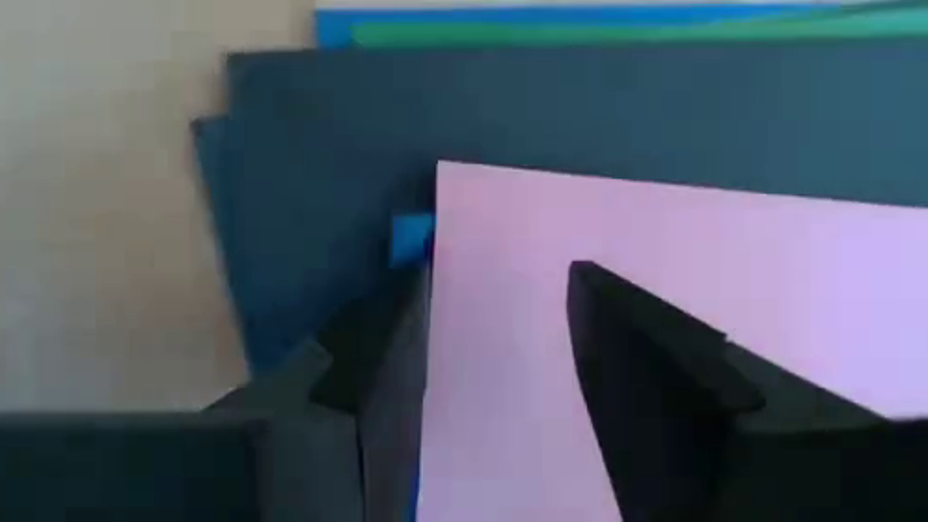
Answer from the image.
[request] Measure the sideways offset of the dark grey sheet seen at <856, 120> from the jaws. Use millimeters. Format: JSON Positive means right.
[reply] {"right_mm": 122}
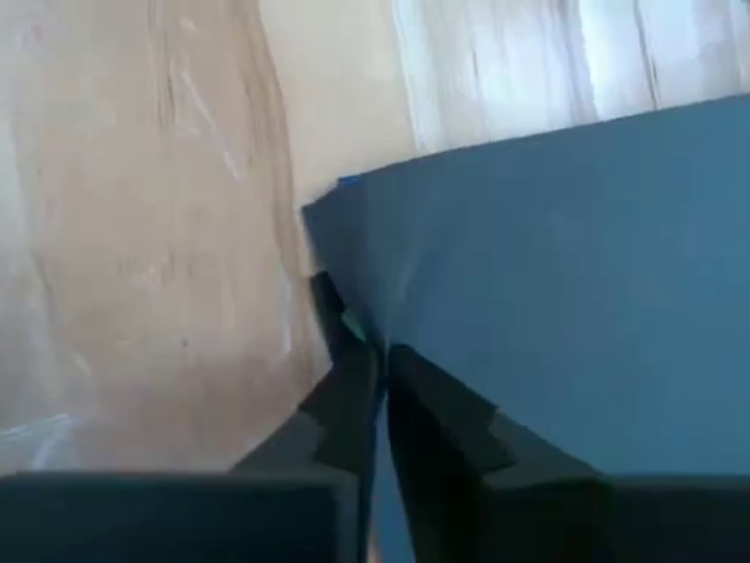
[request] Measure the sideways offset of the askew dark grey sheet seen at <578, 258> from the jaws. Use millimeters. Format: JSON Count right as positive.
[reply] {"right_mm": 66}
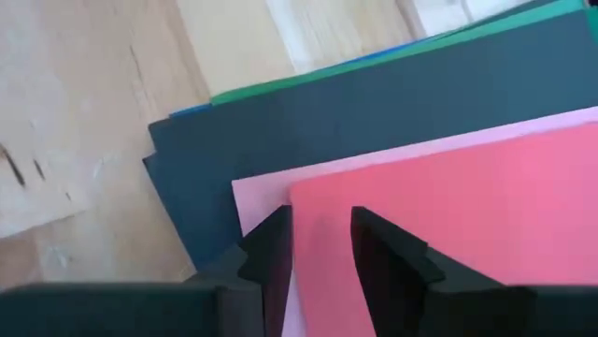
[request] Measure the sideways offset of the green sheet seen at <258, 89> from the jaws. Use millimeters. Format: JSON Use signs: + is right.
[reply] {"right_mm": -27}
